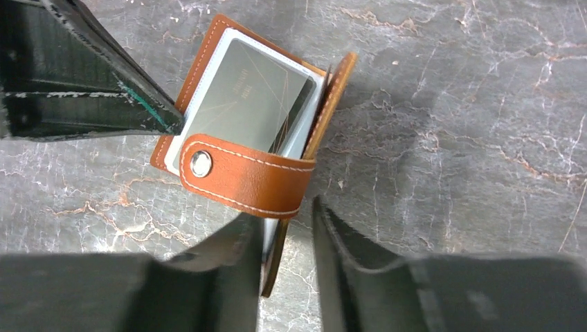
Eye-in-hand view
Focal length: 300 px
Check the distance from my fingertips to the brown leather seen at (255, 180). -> Approximately 5.1cm.
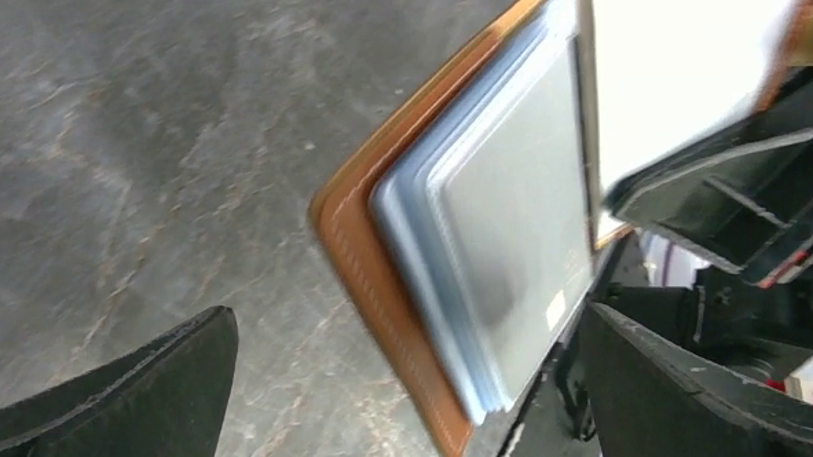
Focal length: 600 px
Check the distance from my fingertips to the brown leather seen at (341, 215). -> Approximately 5.0cm.
